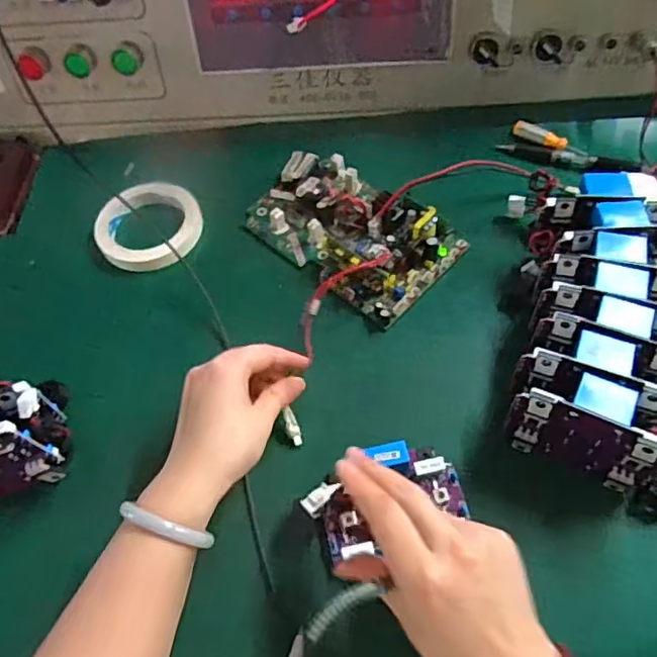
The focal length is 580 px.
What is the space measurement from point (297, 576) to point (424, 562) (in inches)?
5.08

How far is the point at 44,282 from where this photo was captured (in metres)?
0.568

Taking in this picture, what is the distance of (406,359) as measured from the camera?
49.4 centimetres

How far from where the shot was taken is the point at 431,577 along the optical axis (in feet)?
1.009

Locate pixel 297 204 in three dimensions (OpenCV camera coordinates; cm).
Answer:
(-3.1, -12.5, 58.4)

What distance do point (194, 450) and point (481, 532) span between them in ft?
0.621

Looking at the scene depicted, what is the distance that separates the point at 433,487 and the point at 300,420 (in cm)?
11.4

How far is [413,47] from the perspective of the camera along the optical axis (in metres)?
0.580

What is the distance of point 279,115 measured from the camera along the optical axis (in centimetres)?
63.3

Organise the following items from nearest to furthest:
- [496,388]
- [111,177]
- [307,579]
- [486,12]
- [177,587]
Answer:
[177,587] → [307,579] → [496,388] → [486,12] → [111,177]

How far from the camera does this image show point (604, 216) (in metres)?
0.457

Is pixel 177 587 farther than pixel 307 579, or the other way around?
pixel 307 579

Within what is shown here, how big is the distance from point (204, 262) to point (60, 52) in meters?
0.275

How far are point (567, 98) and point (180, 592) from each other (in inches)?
22.90

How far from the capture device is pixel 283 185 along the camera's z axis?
1.937 feet

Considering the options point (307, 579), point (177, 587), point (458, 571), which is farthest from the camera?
point (307, 579)

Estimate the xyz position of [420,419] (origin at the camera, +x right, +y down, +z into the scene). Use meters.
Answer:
(0.074, 0.073, 0.463)

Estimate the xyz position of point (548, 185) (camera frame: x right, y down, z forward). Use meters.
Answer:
(0.199, -0.129, 0.523)

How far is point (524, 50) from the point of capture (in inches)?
22.80

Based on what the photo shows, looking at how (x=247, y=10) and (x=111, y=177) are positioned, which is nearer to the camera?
(x=247, y=10)

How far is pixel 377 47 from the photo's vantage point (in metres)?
0.584

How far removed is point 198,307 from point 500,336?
0.908 ft
